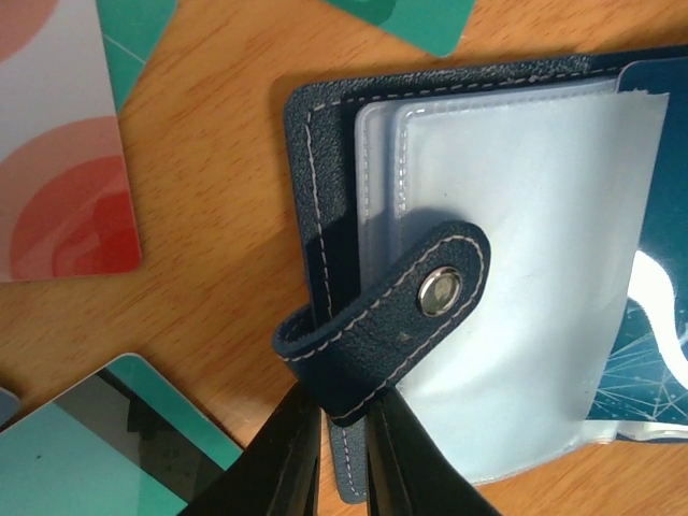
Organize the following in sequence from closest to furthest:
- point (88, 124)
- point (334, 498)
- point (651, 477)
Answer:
point (88, 124), point (334, 498), point (651, 477)

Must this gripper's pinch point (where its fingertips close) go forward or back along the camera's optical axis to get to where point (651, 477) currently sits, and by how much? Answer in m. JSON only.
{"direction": "forward", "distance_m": 0.047}

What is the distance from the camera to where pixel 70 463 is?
0.089 m

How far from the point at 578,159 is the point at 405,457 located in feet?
0.200

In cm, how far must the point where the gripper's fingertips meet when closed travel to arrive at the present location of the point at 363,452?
1.8

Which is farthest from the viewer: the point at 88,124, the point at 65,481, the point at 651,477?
the point at 651,477

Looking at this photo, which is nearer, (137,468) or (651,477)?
(137,468)

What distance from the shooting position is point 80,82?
0.209ft

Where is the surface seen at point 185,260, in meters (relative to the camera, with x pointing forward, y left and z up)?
(0.079, 0.029, -0.001)

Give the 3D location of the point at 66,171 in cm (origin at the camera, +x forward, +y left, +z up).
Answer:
(6.8, 4.5, 1.4)

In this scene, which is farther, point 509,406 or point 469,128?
point 509,406

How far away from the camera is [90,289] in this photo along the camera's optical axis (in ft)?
0.254

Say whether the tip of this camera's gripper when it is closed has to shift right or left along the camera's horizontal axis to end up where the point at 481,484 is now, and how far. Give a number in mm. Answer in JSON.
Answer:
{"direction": "right", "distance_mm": 37}

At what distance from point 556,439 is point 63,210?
0.123 m

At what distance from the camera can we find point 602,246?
3.43 inches

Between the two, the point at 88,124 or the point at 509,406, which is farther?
the point at 509,406

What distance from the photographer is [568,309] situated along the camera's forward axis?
0.091 metres

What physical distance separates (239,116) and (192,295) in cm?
3.5

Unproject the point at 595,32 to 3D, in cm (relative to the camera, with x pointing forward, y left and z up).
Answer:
(7.9, -4.8, 4.2)

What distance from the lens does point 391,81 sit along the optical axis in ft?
0.231

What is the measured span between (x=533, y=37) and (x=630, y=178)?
0.034 metres

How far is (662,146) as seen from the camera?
0.081 meters

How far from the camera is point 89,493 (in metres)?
0.093

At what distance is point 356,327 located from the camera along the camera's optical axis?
70 mm

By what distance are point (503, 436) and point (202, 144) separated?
0.314 ft

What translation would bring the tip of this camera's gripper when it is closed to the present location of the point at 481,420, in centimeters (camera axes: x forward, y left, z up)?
(0.4, -3.3, -0.5)

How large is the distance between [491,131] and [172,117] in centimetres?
5.3
